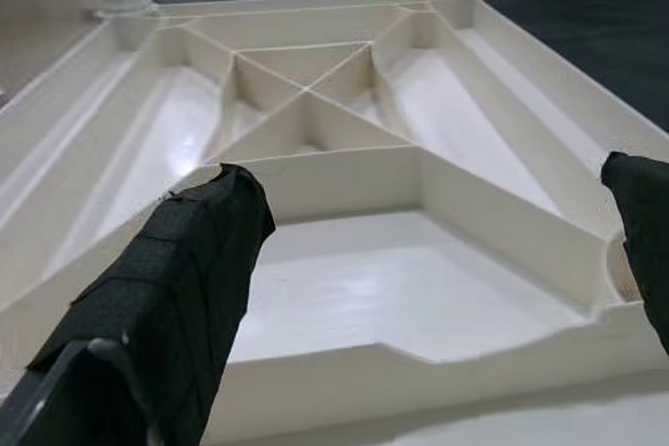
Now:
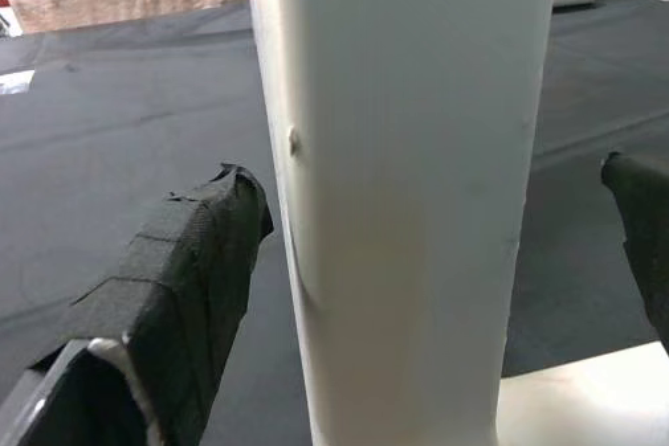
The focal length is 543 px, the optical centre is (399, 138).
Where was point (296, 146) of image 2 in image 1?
moved
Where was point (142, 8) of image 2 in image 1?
out of view
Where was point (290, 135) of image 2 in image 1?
moved
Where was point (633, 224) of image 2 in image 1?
on the gripper
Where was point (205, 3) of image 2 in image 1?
out of view
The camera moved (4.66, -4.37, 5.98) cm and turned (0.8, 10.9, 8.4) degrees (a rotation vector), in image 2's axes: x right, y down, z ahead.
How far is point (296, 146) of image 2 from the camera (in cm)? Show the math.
Match in image 1: it moved, so can't triangulate
Depth ~ 7.5 cm
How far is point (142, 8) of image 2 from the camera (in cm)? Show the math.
Match in image 1: out of view, so can't triangulate
Depth ~ 102.4 cm
